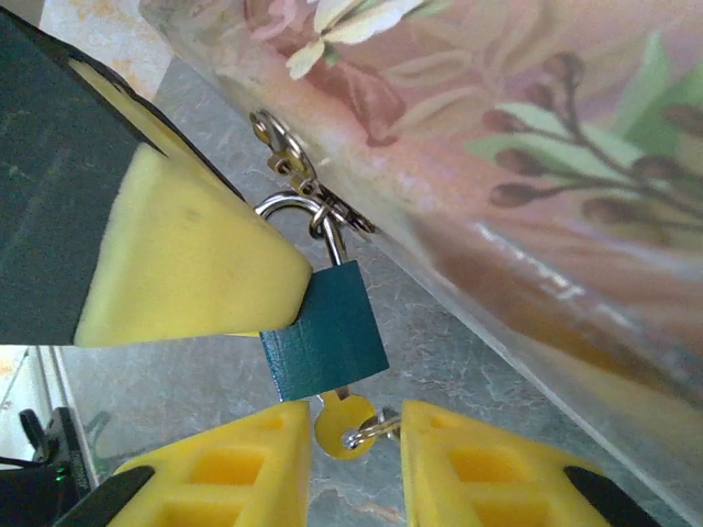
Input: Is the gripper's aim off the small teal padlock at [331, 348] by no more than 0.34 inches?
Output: no
